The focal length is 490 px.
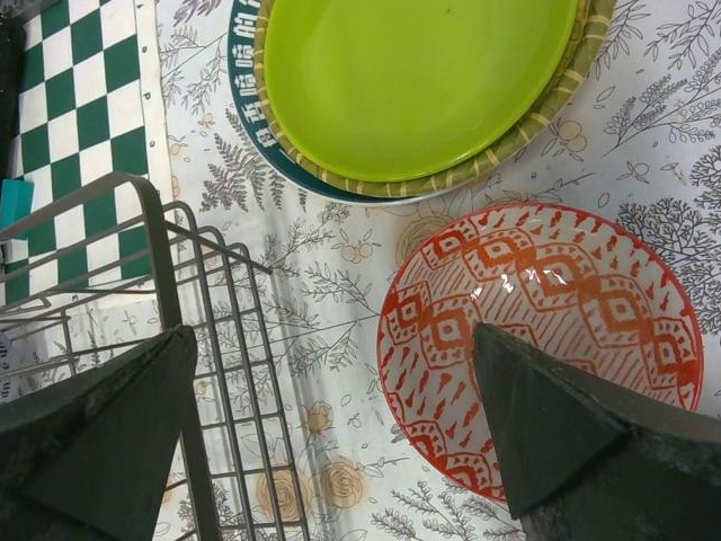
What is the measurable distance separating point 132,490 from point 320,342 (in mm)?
187

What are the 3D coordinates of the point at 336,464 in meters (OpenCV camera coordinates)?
(-0.014, 0.112, 0.279)

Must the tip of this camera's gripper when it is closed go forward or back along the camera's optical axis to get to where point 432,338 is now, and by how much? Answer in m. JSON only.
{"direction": "forward", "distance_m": 0.090}

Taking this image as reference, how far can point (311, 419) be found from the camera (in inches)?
11.30

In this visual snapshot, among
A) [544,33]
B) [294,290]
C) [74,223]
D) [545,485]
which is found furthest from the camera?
[74,223]

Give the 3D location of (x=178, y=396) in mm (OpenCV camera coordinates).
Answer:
(-50, 35, 132)

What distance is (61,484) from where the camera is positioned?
7.6 centimetres

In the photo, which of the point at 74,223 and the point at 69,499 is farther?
the point at 74,223

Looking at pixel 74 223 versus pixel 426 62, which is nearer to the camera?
pixel 426 62

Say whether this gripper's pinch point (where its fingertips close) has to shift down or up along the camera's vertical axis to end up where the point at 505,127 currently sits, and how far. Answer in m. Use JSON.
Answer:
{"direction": "up", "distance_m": 0.078}

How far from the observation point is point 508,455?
4.82 inches

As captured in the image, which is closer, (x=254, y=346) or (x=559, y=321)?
(x=559, y=321)

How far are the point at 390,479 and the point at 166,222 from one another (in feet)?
0.59

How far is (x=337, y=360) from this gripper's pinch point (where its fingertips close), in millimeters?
137

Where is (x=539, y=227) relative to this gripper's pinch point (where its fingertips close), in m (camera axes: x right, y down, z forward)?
(0.081, -0.038, 0.053)

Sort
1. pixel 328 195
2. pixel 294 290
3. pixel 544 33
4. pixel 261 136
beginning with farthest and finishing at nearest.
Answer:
1. pixel 294 290
2. pixel 261 136
3. pixel 328 195
4. pixel 544 33

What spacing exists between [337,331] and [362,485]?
0.09 metres

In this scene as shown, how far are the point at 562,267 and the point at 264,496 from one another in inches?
8.68

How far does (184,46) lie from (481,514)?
352 millimetres

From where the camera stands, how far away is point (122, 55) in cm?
36.5

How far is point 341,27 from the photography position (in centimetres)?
25.2

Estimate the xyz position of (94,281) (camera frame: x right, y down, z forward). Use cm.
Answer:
(-20.7, 0.8, 36.6)

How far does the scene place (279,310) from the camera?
30.0 centimetres

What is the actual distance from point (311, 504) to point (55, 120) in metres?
0.36

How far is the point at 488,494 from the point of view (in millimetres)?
195

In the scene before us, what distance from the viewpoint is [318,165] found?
24.7cm

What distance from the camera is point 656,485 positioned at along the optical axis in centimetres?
6.6
